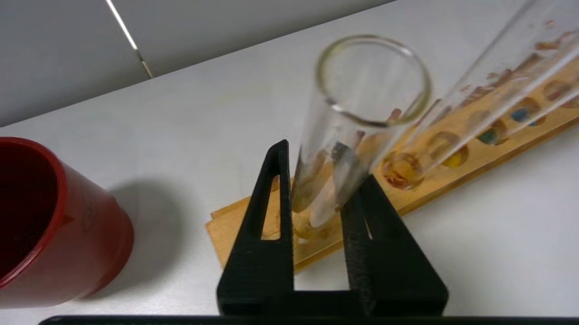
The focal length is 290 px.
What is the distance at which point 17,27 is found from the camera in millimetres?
207

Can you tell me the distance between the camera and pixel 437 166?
152 millimetres

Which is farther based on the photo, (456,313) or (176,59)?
(176,59)

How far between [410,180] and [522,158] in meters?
0.184

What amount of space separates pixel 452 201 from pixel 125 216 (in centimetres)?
25.4

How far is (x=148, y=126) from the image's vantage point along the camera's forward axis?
25.9 centimetres

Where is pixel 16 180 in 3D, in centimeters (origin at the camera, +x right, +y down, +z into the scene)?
(-15.8, 1.2, 16.9)

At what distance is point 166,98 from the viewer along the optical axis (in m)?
0.273

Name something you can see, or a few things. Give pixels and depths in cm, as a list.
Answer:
- dark red opaque cup (50, 226): 13.1 cm

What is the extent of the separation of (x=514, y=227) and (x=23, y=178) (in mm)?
344

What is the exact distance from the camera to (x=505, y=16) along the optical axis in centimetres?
33.6

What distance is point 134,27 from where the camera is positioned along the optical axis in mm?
244

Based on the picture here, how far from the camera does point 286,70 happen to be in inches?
11.45

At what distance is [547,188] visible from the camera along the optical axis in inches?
9.63

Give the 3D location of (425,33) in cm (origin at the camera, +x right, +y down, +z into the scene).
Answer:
(15.4, -14.0, 32.0)

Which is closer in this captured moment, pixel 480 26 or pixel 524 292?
pixel 524 292

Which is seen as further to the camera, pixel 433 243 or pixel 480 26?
pixel 480 26
